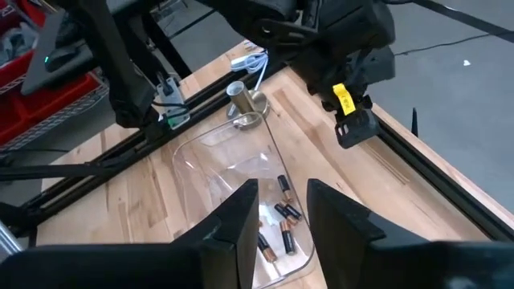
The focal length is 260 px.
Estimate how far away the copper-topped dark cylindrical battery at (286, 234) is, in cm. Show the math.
True size: about 5.4 cm
Opposite edges: (283, 220), (291, 255)
Size in pixels = sqrt((291 - 283)^2 + (255 - 220)^2) = 36 px
Distance = focal length * true size / size in pixels = 260 * 5.4 / 36 = 39.0 cm
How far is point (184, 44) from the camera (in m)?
2.422
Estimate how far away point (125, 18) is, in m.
0.840
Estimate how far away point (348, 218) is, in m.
0.070
